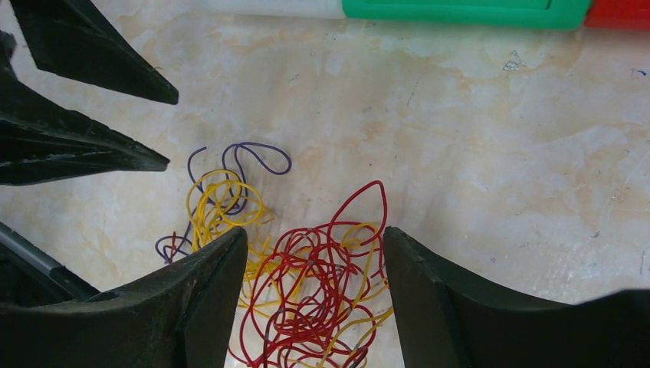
The camera sees the point at 412,289 at a depth of 103 millimeters.
The camera sees the point at 442,241 at a depth of 196 millimeters.
The camera sees the point at 543,196 at a depth of 178 millimeters.
The camera sees the point at 503,50 at a depth of 190 millimeters.
The camera sees the point at 318,44 at a depth of 235 millimeters.
